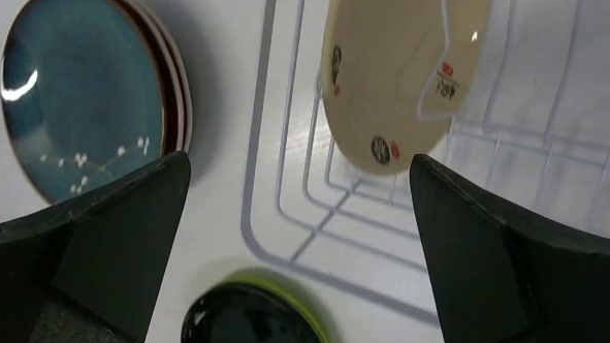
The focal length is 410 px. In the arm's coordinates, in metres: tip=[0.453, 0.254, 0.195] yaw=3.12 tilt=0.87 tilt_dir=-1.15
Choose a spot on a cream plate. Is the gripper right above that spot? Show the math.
Cream plate: at (383, 42)
Going straight down, the gripper lands at: (350, 141)
Error right in the image ~ 0.009 m
Error up in the image ~ 0.047 m
Image right, in the arm's axes = (cos(yaw), sin(yaw)) = (cos(3.12), sin(3.12)) = (-1.000, 0.022)
Image up, in the arm's axes = (-sin(yaw), cos(yaw)) = (-0.022, -1.000)
Move = error right * image right + error up * image up = 0.009 * (-1.000, 0.022) + 0.047 * (-0.022, -1.000) = (-0.010, -0.047) m
New position = tip + move = (0.453, 0.254) + (-0.010, -0.047) = (0.443, 0.207) m
Distance to move = sqrt((-0.010)**2 + (-0.047)**2) = 0.048 m
Lined up (within 0.02 m)? 0.048 >= 0.02, so no
